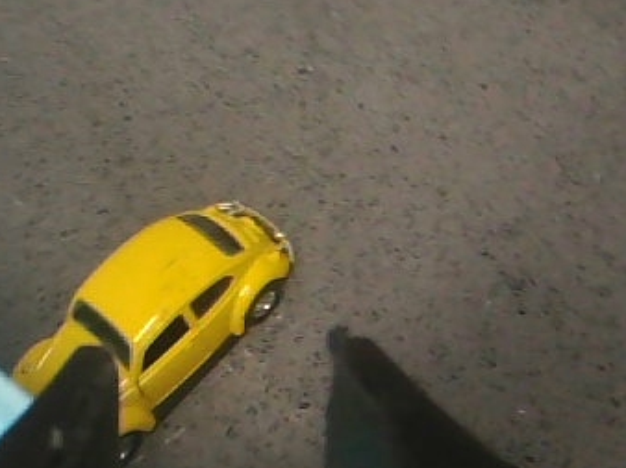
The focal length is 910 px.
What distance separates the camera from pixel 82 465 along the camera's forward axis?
100 mm

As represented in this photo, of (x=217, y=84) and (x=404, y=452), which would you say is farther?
(x=217, y=84)

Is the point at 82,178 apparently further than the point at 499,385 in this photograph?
Yes

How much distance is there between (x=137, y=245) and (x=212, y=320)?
0.035 metres

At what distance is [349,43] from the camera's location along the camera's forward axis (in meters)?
0.405

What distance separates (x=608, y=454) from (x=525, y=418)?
1.00 inches

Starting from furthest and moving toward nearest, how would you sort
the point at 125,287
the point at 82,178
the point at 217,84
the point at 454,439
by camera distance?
the point at 217,84
the point at 82,178
the point at 125,287
the point at 454,439

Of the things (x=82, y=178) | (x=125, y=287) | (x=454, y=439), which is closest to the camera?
(x=454, y=439)

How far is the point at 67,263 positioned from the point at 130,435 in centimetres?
8.3

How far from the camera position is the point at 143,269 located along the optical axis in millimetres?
288

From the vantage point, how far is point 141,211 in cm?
36.1

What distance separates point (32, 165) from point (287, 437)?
0.165 meters

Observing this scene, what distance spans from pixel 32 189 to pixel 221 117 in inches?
3.36

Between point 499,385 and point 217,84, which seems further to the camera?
point 217,84

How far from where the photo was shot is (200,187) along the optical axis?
1.198 ft

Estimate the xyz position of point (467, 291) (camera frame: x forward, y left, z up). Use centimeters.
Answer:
(33.0, -5.4, -2.0)

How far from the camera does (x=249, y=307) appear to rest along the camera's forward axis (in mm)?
307

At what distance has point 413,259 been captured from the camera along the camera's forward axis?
0.339 metres

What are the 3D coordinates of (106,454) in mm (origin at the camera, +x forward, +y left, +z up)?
(109, 25, -27)

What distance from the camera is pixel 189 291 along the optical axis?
0.287m

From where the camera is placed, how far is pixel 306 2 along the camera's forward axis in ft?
1.390

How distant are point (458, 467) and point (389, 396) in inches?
0.74

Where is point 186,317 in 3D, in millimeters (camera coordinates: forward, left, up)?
(287, 40, -26)
